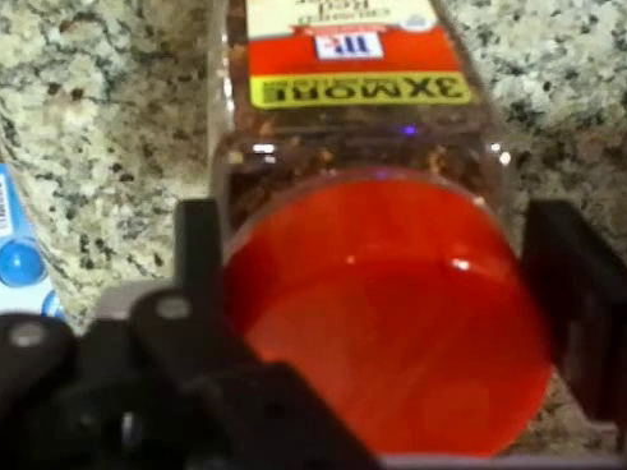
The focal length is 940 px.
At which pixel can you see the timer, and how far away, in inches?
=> not in this picture
Locate a red lid with one point.
=> (x=391, y=309)
